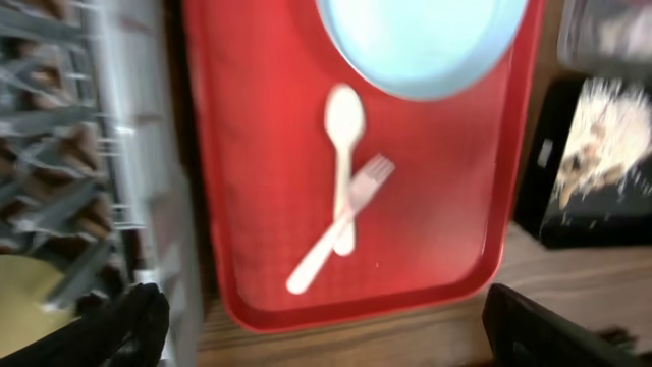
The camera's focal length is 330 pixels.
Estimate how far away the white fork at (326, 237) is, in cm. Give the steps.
True size ≈ 15.9 cm
Endpoints: (288, 290), (384, 158)
Size in the image = √((384 − 288)² + (290 − 158)²) = 163 px
Depth = focal length × true size ÷ size in the image = 330 × 15.9 ÷ 163 = 32.2 cm
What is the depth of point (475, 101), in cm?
31.9
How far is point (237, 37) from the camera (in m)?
0.26
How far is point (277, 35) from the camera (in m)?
0.26
